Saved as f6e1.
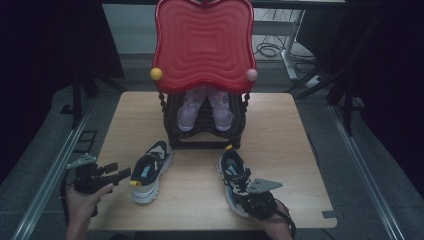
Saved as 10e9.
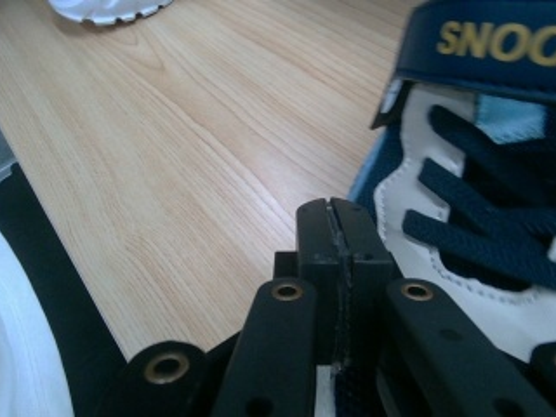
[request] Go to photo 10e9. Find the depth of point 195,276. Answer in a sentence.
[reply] The z-distance from the camera to point 195,276 is 16.3 centimeters.
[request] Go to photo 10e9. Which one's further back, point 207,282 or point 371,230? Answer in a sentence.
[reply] Between point 207,282 and point 371,230, the greater distance from the camera belongs to point 207,282.
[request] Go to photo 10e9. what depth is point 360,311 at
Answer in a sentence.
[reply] Point 360,311 appears at a camera distance of 7.6 centimeters.
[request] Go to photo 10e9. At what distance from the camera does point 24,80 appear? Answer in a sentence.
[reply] The range from the camera to point 24,80 is 26.2 centimeters.
